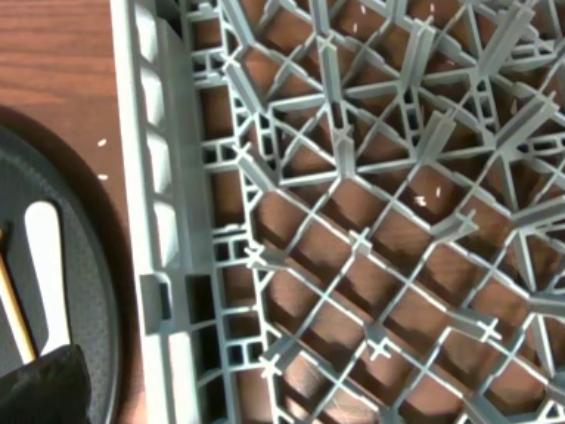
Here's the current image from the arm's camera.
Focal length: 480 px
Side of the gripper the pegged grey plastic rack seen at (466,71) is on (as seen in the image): right
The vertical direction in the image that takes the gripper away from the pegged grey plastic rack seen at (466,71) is down.
